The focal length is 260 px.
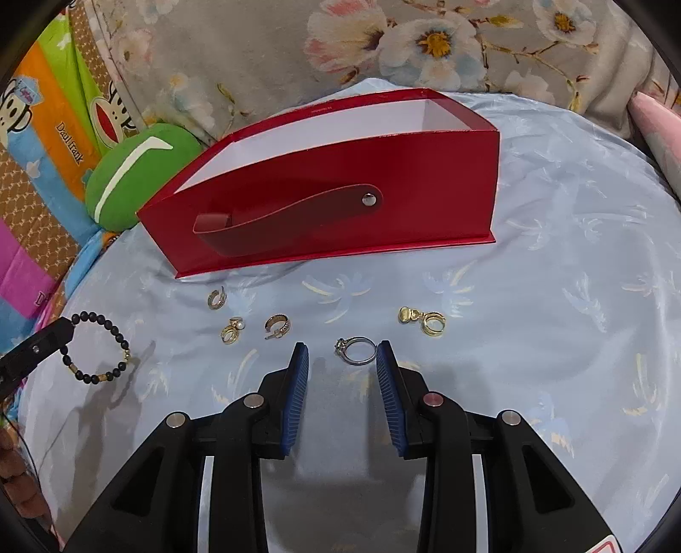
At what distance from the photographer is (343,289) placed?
18.5 centimetres

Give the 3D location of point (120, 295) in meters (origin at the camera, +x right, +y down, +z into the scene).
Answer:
(-0.315, 0.013, 0.277)

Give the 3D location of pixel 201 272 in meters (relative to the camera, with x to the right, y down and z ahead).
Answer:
(-0.147, -0.014, 0.248)

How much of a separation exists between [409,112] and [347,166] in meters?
0.252

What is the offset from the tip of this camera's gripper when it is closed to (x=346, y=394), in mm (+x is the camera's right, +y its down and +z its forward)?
(1, 22, 4)

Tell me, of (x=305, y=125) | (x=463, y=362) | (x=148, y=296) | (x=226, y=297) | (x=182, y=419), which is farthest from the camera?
(x=305, y=125)

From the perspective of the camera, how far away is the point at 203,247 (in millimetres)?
224

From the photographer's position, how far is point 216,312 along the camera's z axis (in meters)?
0.200

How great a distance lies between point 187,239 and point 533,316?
0.947 ft

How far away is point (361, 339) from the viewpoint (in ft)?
0.508

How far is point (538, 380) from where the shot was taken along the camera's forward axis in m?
0.108

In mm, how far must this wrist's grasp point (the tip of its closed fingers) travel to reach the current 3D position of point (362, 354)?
22

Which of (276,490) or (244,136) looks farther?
(244,136)

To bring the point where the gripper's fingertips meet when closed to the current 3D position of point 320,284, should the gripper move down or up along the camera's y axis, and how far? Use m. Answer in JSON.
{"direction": "up", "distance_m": 0.037}

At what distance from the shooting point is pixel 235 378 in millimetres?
155

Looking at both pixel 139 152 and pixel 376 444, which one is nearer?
pixel 376 444

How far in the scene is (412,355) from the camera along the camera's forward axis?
0.140 m

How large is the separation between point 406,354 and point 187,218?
207mm

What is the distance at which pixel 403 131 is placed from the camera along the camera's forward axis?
34.0cm

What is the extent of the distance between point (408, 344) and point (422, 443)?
0.085m

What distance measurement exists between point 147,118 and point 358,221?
0.797 m

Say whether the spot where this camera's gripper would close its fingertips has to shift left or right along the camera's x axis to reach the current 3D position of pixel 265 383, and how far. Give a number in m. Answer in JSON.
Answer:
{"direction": "left", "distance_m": 0.030}

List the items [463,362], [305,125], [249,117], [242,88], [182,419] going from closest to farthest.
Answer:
1. [182,419]
2. [463,362]
3. [305,125]
4. [242,88]
5. [249,117]

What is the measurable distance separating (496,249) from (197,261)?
27.4 cm

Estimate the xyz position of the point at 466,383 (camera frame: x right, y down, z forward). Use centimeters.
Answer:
(6.5, 5.1, 12.1)

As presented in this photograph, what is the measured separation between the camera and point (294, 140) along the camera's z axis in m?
0.363

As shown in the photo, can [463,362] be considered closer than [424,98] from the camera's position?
Yes
